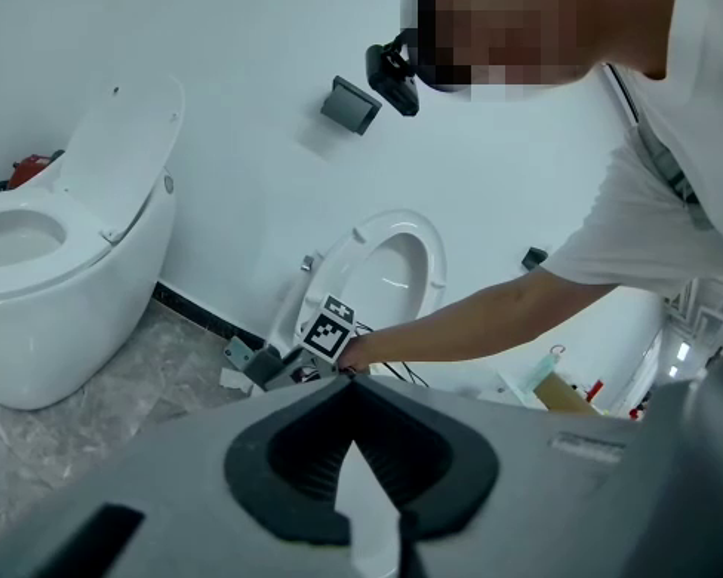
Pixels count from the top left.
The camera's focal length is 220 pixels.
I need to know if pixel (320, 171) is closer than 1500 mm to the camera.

Yes

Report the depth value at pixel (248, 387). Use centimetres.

77.4 cm

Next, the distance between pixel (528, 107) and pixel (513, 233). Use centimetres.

60.2 cm

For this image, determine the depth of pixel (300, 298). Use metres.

0.533 m

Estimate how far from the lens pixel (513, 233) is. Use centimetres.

93.3 cm

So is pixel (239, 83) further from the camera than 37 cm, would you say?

Yes

